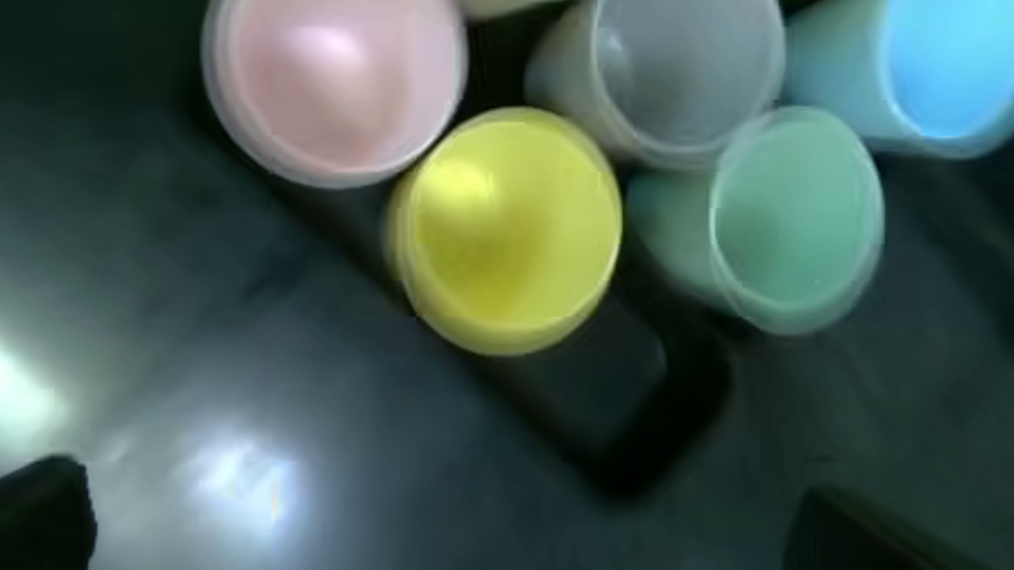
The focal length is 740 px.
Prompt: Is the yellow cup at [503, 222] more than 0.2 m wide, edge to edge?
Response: No

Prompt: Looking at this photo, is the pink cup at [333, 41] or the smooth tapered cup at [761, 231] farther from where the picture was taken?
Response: That would be the smooth tapered cup.

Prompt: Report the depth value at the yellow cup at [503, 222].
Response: It's about 27.4 cm away.

